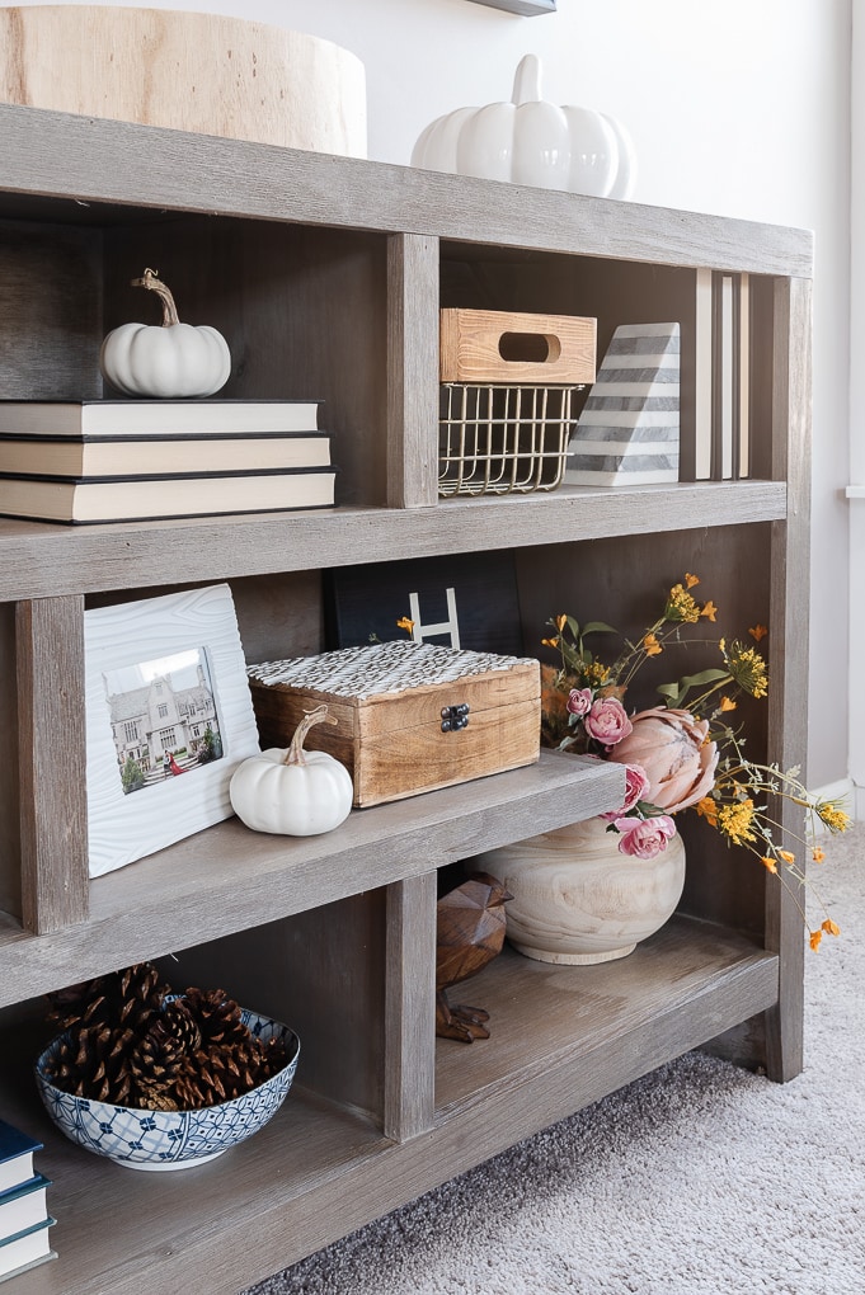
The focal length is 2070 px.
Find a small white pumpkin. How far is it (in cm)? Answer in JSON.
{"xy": [531, 142], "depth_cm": 209.3}
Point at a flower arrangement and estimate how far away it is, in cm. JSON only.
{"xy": [678, 739], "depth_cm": 229.2}
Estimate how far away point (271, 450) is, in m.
1.848
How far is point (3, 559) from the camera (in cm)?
160.7
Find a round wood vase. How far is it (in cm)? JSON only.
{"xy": [584, 894], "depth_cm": 232.2}
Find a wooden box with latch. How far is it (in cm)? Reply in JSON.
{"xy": [405, 714], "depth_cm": 194.5}
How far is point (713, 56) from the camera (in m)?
3.026
